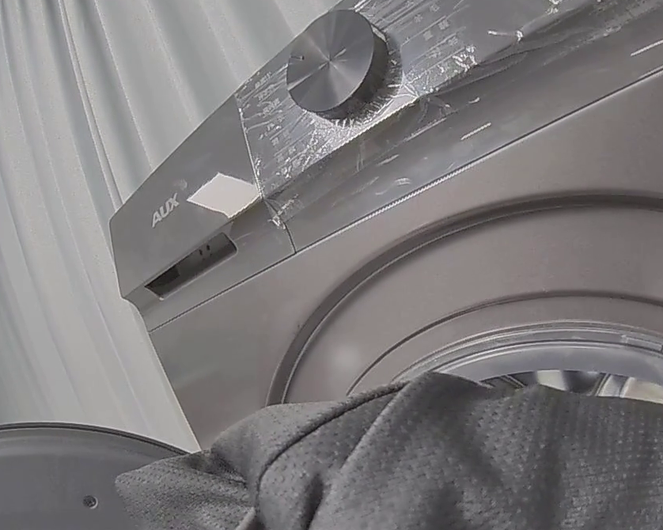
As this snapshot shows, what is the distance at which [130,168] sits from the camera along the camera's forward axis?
1.10m

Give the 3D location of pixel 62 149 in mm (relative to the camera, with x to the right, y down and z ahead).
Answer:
(-960, -423, 1281)

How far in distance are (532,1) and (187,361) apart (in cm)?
35.9

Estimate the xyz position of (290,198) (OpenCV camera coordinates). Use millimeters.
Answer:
(-25, -41, 250)

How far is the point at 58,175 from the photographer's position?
1.32 m

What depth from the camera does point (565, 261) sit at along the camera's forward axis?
0.622ft

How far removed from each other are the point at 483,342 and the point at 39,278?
190.6cm

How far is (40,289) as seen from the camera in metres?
1.57

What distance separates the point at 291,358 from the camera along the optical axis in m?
0.29

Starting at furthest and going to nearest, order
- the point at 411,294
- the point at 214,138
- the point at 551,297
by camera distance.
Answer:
the point at 214,138 → the point at 411,294 → the point at 551,297

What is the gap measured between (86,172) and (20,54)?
0.85 m

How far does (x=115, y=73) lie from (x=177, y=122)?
0.36 m

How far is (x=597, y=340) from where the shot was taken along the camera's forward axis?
18.6 cm

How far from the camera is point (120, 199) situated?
3.719 feet

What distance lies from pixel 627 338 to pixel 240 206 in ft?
0.77

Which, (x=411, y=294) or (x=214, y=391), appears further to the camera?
(x=214, y=391)

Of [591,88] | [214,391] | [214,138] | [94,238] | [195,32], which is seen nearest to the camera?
[591,88]

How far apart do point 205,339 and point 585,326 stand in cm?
27.6

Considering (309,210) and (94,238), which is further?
(94,238)

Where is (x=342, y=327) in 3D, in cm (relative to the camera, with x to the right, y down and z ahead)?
(0.7, 4.1, 26.7)

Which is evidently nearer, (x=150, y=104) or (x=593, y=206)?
(x=593, y=206)

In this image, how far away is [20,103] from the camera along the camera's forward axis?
56.65 inches

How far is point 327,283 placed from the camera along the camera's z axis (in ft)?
0.84
